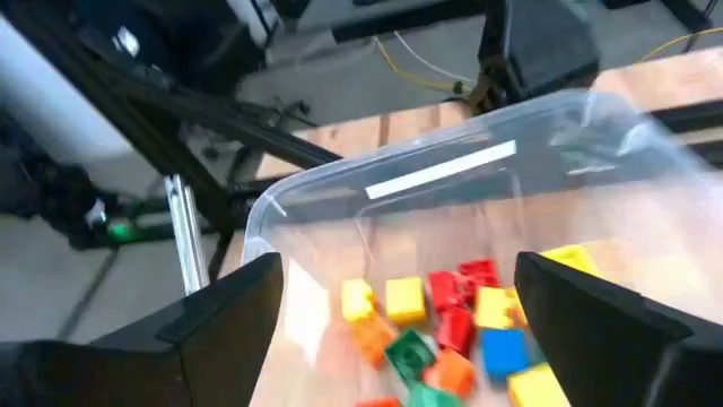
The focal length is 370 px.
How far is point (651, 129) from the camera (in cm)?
20.9
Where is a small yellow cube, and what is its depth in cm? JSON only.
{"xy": [404, 310], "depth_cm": 29.8}
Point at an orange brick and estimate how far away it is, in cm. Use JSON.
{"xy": [450, 377], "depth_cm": 25.5}
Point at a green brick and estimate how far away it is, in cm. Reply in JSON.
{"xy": [410, 356], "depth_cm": 27.8}
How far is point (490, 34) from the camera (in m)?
0.270
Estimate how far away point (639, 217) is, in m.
0.326
